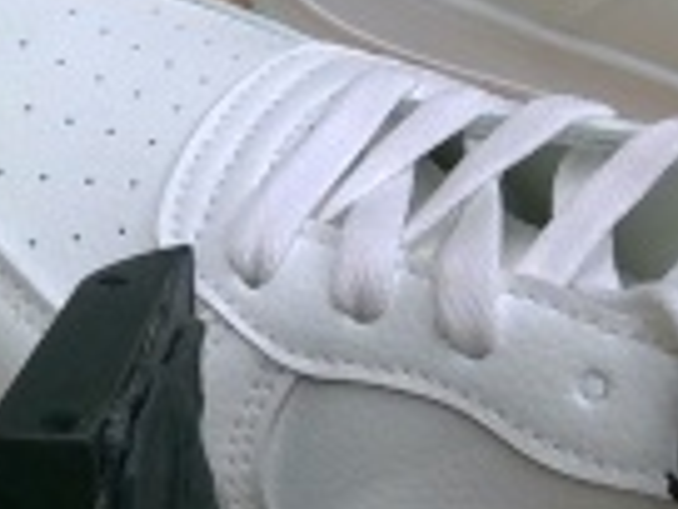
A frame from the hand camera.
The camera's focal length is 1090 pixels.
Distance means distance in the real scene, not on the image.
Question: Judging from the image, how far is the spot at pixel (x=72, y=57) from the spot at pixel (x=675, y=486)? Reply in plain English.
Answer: Just about 11.4 cm.

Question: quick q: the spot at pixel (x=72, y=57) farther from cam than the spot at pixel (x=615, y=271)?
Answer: yes

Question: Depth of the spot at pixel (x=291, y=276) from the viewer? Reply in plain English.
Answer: The camera is 14.9 cm from the spot at pixel (x=291, y=276).

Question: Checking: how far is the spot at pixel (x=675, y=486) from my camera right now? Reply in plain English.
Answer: Around 12.5 cm.

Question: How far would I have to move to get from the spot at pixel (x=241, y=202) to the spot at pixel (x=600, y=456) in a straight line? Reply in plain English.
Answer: Approximately 6.1 cm.

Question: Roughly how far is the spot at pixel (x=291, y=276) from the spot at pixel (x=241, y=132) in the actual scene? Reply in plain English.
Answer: Approximately 2.8 cm.

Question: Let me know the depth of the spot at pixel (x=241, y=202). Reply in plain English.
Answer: Depth: 15.6 cm.

